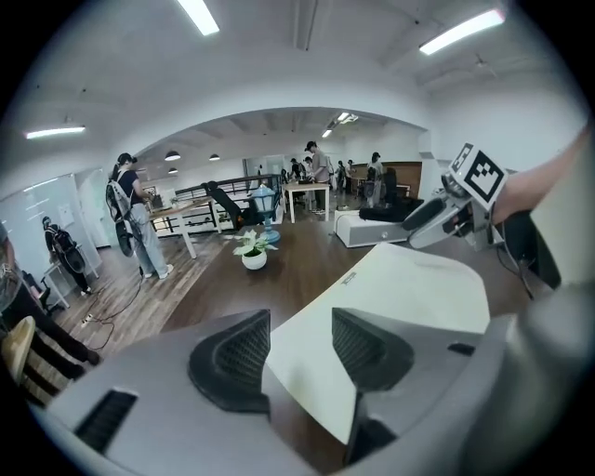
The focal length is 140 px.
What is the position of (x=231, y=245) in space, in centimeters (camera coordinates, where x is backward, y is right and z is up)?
(-47.7, -24.5, -2.6)

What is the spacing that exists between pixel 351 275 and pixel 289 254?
21.5 centimetres

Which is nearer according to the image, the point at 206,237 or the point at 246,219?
the point at 246,219

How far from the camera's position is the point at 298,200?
4.241 meters

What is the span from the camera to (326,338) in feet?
0.461

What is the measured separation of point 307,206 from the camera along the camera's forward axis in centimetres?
398.0

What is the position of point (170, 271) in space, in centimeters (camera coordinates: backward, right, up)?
(-152.4, -180.4, -45.2)

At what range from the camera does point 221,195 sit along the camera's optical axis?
1824 millimetres

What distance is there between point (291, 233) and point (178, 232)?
3538mm

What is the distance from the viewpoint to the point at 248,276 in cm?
32.5

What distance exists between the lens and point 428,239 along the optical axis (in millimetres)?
194

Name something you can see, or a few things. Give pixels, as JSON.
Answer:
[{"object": "laptop", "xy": [409, 288]}]

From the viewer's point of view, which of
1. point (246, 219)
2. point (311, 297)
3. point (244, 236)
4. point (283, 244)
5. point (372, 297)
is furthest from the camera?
point (246, 219)

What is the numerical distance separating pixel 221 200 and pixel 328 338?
2066 millimetres

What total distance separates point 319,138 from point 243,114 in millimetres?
3504

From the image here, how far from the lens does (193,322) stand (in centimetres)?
20.4

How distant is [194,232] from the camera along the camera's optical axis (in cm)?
270.5

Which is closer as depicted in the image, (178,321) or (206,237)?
(178,321)
